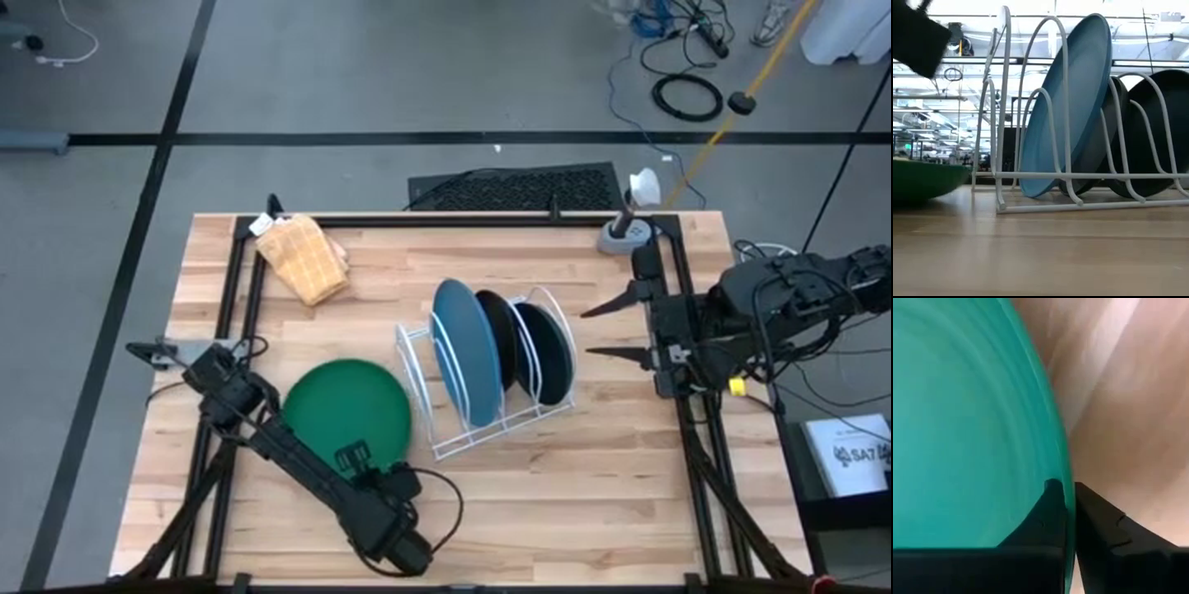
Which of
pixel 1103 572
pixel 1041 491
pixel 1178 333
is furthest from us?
pixel 1041 491

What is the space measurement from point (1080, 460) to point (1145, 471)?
28mm

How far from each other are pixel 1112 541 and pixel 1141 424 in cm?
6.2

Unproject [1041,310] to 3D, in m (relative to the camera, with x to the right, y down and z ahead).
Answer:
(0.000, -0.056, 0.111)

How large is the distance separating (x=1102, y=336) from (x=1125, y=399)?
0.027m

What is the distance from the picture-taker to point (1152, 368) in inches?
4.02

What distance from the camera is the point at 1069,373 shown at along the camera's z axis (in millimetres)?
113

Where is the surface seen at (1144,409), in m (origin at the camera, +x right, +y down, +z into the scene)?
(0.042, -0.015, 0.107)

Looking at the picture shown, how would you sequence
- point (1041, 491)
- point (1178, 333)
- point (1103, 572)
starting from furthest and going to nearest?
point (1041, 491) → point (1178, 333) → point (1103, 572)

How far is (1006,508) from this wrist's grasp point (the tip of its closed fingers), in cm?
4.1

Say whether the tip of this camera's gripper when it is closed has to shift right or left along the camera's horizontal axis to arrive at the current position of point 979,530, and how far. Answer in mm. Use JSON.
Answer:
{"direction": "left", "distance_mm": 44}

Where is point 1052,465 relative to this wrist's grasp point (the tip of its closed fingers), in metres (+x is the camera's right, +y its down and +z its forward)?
(-0.006, -0.011, 0.009)

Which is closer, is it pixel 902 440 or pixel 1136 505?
pixel 1136 505

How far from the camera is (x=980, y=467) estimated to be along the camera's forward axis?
0.136 metres

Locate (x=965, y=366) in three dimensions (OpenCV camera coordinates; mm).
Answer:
(-36, -37, 125)

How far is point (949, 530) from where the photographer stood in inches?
5.98

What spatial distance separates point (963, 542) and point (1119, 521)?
10.8 centimetres

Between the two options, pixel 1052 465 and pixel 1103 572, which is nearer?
pixel 1103 572

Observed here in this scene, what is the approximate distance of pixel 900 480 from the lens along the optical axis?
0.155m

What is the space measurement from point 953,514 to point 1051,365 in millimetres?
97

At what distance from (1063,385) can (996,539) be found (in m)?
0.087

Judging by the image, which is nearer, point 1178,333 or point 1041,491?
point 1178,333

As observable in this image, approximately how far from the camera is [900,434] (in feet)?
0.483

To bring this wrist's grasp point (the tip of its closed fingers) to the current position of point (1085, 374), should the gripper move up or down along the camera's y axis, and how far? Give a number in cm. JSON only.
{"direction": "up", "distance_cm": 5.0}

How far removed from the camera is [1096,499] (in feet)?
0.283

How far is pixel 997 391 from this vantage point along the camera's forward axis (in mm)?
122

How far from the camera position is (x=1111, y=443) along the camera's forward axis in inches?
4.51
